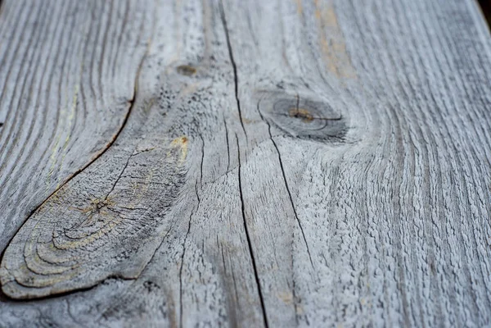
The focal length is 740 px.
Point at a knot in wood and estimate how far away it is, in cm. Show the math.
Pixel: (308, 119)
Edges: (264, 108), (346, 129)
Size in pixels = √((346 - 264)² + (129 - 108)²) = 85 px
Physical size ≈ 3.0 cm
Distance from the camera = focal length × physical size / size in pixels = 740 × 3.0 / 85 = 26.1 cm
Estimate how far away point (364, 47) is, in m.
0.292
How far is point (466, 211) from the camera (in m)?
0.236
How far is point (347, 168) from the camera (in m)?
0.246
